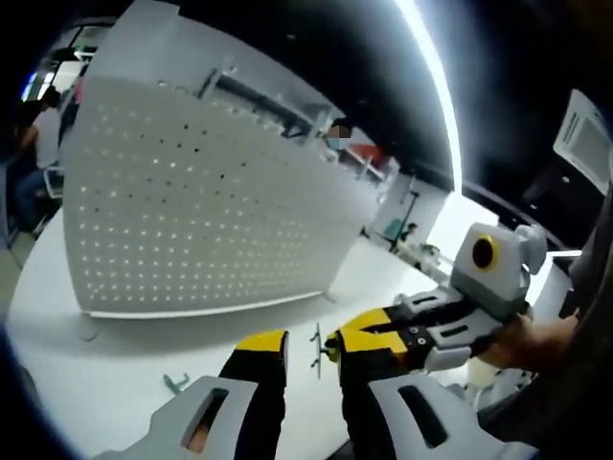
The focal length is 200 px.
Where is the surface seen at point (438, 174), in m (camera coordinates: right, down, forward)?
(3.520, -1.621, 4.595)

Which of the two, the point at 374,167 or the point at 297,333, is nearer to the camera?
the point at 297,333

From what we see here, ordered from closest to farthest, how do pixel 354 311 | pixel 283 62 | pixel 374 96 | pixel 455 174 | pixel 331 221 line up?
pixel 331 221
pixel 354 311
pixel 283 62
pixel 374 96
pixel 455 174

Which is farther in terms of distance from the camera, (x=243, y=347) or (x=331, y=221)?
(x=331, y=221)

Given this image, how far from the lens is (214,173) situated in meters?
0.260

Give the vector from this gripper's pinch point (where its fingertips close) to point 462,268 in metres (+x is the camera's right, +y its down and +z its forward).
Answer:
(0.136, -0.020, 0.016)

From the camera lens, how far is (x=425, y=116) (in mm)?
2685

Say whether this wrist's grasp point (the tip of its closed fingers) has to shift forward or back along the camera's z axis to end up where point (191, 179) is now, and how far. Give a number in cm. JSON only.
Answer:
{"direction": "forward", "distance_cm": 11.6}

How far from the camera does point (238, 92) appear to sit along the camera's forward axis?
1966 millimetres

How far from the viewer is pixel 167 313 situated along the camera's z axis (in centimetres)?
30.0

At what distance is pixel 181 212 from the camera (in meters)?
0.251

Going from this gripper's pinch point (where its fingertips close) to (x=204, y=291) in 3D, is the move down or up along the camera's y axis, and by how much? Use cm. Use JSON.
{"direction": "down", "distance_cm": 6.0}

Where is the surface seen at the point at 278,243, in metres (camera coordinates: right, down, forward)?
(-0.065, 0.020, 0.419)

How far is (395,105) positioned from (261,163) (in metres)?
3.672

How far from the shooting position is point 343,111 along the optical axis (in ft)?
10.621

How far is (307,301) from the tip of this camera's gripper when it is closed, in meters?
0.493

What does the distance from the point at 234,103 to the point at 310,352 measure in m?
2.766

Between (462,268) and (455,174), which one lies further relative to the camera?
(455,174)

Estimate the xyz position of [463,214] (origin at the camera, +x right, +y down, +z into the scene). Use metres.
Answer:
(3.958, -0.516, 4.138)

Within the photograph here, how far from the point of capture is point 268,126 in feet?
6.830

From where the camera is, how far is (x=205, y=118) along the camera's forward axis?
0.687 ft

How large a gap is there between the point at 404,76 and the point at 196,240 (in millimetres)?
3242

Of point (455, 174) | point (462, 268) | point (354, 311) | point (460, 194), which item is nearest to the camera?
point (462, 268)

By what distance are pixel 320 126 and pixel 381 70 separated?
1345 mm

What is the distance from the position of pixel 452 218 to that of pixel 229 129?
18.312ft

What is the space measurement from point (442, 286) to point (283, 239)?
12.63 inches

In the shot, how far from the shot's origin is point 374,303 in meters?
0.757
